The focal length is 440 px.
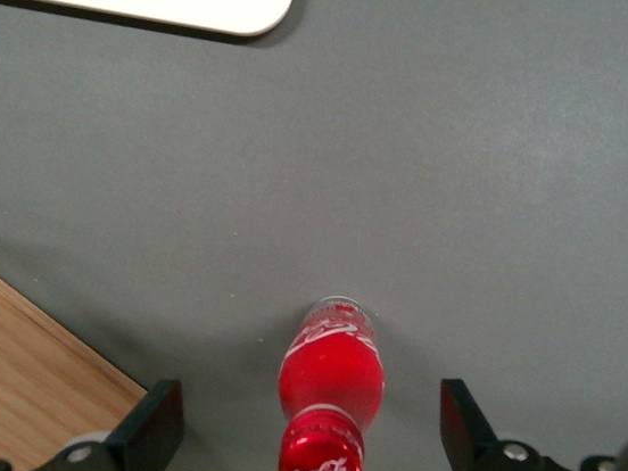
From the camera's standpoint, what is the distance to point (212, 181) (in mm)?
325

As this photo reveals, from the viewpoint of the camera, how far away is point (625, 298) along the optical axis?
30.9cm

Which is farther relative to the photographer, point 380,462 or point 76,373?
point 380,462

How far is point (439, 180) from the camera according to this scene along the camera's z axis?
0.315 metres

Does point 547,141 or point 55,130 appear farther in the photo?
point 55,130

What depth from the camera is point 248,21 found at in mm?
314

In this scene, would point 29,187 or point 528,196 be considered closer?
point 528,196

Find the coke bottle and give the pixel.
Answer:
[331,401]

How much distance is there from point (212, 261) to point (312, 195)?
88 millimetres

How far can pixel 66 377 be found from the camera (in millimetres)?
287

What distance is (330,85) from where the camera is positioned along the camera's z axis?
318 millimetres

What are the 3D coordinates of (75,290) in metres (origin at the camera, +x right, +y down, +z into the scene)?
(-0.178, 0.041, 0.334)

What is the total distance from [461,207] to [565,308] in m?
0.108

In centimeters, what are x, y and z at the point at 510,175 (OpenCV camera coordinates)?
(14.3, -4.4, 31.2)

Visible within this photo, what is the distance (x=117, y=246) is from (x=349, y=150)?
18.6 cm

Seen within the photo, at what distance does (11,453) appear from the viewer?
0.217 metres

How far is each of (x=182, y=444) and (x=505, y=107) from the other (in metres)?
0.346

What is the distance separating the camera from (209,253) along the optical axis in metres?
0.327
